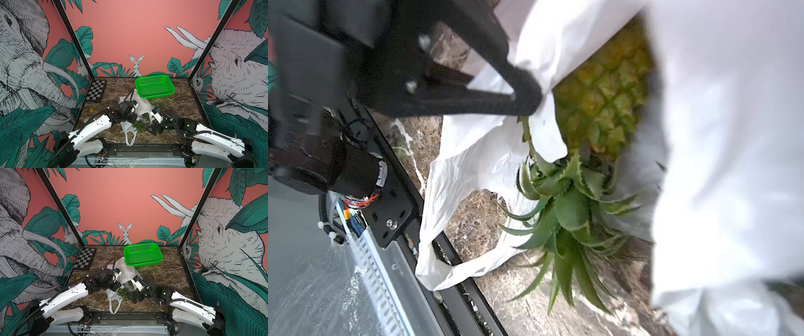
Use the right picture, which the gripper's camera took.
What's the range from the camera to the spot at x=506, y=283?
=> Roughly 277 mm.
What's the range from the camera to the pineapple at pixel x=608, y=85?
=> Roughly 188 mm.
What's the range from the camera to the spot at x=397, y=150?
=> Roughly 406 mm.
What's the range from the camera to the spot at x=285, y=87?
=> Roughly 96 mm.
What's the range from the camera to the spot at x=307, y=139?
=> Roughly 287 mm.
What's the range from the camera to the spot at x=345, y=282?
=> Roughly 358 mm.
